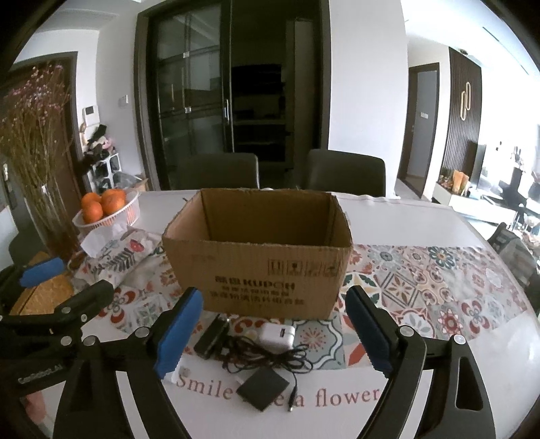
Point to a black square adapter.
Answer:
(262,388)

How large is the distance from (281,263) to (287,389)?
0.543 ft

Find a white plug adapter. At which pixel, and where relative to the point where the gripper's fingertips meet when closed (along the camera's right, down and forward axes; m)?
[277, 337], offset (0.004, 0.093, 0.105)

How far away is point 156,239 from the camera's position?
1.408 feet

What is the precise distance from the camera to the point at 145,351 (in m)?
0.058

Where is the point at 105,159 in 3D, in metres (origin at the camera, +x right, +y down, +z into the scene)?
(-1.467, -0.639, 1.299)

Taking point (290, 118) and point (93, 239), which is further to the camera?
point (290, 118)

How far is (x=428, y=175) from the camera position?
223.7cm

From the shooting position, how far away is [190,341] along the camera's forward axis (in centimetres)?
26.3

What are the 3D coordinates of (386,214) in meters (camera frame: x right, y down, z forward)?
(0.350, -0.054, 0.576)

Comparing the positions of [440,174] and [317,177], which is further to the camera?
[440,174]

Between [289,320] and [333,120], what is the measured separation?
53.48 inches

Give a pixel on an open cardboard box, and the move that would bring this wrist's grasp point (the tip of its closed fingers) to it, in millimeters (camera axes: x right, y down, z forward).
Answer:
(260, 266), offset (-16, 2, 104)

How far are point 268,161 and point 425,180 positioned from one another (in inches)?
90.05

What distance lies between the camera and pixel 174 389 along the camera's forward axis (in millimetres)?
196

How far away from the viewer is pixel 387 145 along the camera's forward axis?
1.287 meters

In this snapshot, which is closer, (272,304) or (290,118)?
(272,304)

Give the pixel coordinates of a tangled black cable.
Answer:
[266,355]

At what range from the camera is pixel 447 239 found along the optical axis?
0.462m

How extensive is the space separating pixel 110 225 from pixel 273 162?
152.6cm

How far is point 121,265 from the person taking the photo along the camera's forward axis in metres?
0.338
